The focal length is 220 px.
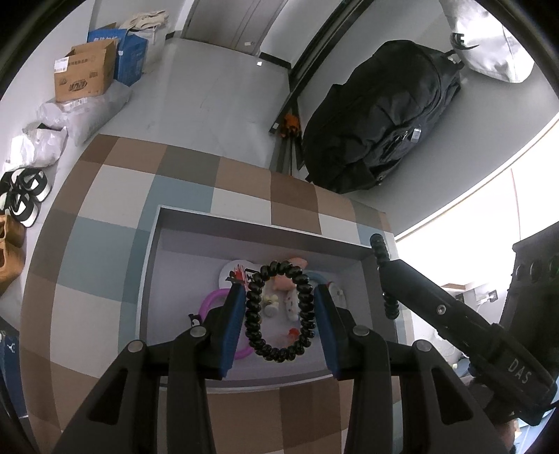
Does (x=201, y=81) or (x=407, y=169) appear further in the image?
(x=201, y=81)

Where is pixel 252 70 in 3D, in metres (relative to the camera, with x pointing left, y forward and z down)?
(0.224, 1.388, -1.404)

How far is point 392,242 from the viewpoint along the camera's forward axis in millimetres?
308

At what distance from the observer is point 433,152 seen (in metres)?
0.345

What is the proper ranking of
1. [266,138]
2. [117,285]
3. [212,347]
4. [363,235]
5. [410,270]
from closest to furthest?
[212,347] → [410,270] → [117,285] → [363,235] → [266,138]

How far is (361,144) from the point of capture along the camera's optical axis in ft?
1.289

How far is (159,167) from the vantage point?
18.7 cm

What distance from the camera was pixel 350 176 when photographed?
0.447m

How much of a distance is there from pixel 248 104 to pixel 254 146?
0.406 meters

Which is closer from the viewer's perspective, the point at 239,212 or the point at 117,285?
the point at 117,285

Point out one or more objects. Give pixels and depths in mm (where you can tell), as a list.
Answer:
- grey open box (245, 231): 141 mm
- black backpack (377, 115): 331 mm
- purple ring (210, 300)
- black spiral hair tie (304, 297)

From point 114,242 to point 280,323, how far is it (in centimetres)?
15.6

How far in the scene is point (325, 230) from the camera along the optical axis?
25.3cm

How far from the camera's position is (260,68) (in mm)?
1482

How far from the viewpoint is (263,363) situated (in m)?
0.151

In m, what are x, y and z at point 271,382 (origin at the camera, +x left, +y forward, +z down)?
(0.004, 0.099, 0.079)

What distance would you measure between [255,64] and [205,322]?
2146 mm

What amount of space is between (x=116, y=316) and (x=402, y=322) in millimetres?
319
